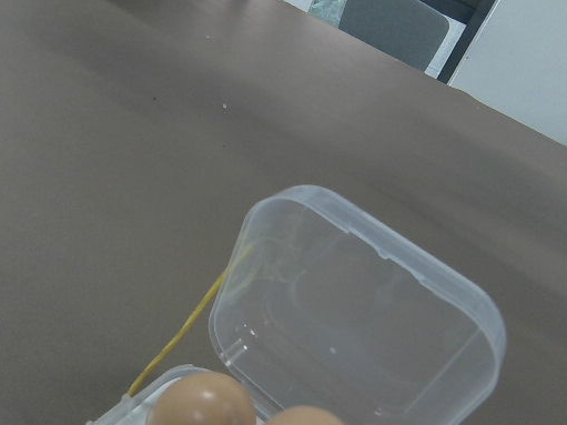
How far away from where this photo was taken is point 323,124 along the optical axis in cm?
65.5

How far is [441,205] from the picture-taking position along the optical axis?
58.4 centimetres

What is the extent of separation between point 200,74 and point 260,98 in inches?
3.11

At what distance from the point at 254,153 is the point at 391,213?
0.488 ft

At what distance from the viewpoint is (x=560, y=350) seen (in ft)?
1.412

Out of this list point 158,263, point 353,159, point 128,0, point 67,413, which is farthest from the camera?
point 128,0

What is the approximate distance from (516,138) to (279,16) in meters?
0.525

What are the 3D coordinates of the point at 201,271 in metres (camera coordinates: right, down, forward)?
(-0.055, 0.039, 0.340)

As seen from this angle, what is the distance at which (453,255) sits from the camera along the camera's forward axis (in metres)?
0.494

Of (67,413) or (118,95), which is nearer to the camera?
(67,413)

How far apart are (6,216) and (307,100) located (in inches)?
18.62

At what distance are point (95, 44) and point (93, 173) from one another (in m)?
0.273

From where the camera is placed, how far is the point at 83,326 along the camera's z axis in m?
0.268

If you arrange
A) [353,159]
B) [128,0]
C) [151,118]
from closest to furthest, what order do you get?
[151,118] < [353,159] < [128,0]

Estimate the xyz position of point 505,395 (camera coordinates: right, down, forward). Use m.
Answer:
(0.151, 0.125, 0.354)

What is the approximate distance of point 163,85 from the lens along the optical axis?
0.570m

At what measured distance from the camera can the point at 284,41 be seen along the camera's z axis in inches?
36.66

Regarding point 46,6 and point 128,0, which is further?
point 128,0

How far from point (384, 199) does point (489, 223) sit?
0.141 meters

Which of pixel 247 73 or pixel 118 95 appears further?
pixel 247 73

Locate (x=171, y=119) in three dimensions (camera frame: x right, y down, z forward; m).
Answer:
(-0.111, -0.092, 0.510)

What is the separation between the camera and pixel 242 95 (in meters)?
0.633

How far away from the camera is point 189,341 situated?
0.287m
